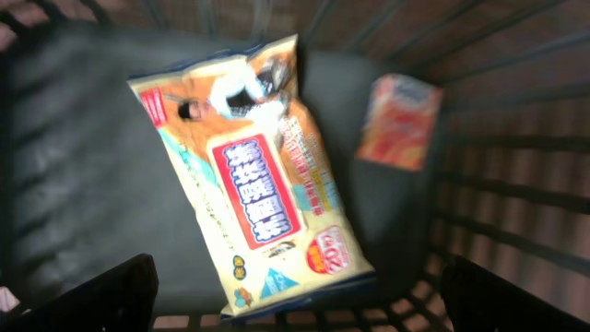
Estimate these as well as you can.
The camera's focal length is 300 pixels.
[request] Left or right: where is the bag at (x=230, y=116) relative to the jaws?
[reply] left
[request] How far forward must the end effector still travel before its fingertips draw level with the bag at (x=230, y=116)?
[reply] approx. 5.9 inches
